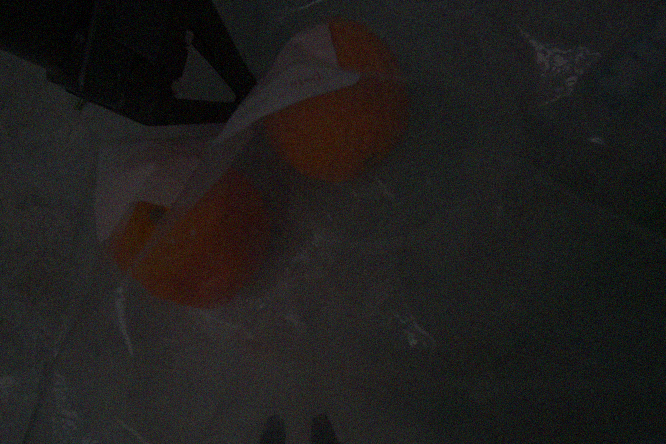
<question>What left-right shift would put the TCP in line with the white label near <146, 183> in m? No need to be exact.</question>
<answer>left: 0.06</answer>
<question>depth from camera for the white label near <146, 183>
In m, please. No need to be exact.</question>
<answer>0.13</answer>
